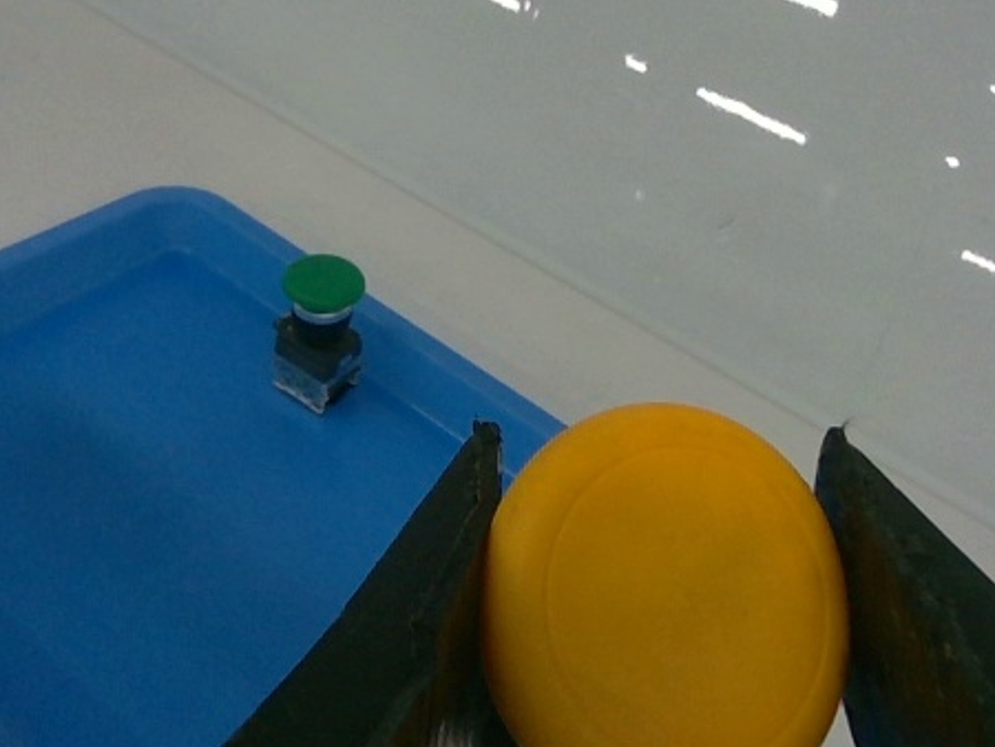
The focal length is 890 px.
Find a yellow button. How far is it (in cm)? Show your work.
Pixel: (666, 595)
Edge pixels: (485, 591), (843, 591)
Span in the image = 843 - 485 = 358 px
Physical span: about 3.4 cm
Distance from the camera = focal length * physical span / span in the image = 890 * 3.4 / 358 = 8.5 cm
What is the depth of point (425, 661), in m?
0.07
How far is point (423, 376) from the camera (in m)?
0.46
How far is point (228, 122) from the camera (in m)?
0.63
